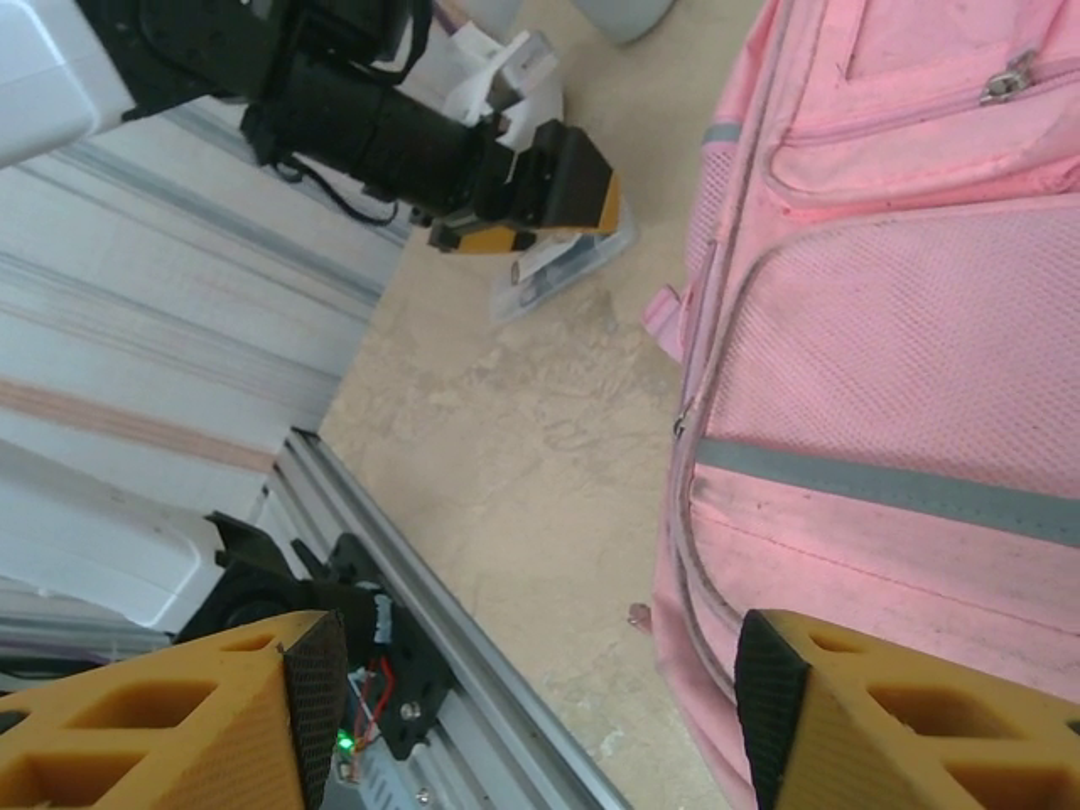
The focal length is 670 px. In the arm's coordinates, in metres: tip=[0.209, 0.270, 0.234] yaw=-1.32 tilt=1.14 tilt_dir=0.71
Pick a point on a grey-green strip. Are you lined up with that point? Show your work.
Grey-green strip: pixel (1036, 515)
Spot straight below the gripper: (977, 706)
Error right in the picture ~ 0.047 m
Error up in the picture ~ 0.037 m
Picture right, in the arm's axes = (cos(yaw), sin(yaw)) = (cos(-1.32), sin(-1.32)) = (0.248, -0.969)
Picture up, in the arm's axes = (-sin(yaw), cos(yaw)) = (0.969, 0.248)
Move = error right * picture right + error up * picture up = 0.047 * (0.248, -0.969) + 0.037 * (0.969, 0.248) = (0.048, -0.036) m
New position = tip + move = (0.209, 0.270) + (0.048, -0.036) = (0.257, 0.234) m
Length of the move = sqrt(0.048**2 + (-0.036)**2) = 0.060 m
Lined up (within 0.02 m)? 0.060 >= 0.02, so no
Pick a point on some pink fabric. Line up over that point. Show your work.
Pink fabric: pixel (874, 311)
Spot straight below the gripper: (977, 706)
Error right in the picture ~ 0.023 m, after correcting for the viewing angle (in raw pixels, the point is left of the landing spot)
Error up in the picture ~ 0.108 m
Picture right, in the arm's axes = (cos(yaw), sin(yaw)) = (cos(-1.32), sin(-1.32)) = (0.248, -0.969)
Picture up, in the arm's axes = (-sin(yaw), cos(yaw)) = (0.969, 0.248)
Move = error right * picture right + error up * picture up = 0.023 * (0.248, -0.969) + 0.108 * (0.969, 0.248) = (0.110, 0.004) m
New position = tip + move = (0.209, 0.270) + (0.110, 0.004) = (0.319, 0.274) m
Length of the move = sqrt(0.110**2 + 0.004**2) = 0.110 m
Lined up to begin with (within 0.02 m)? 0.110 >= 0.02, so no
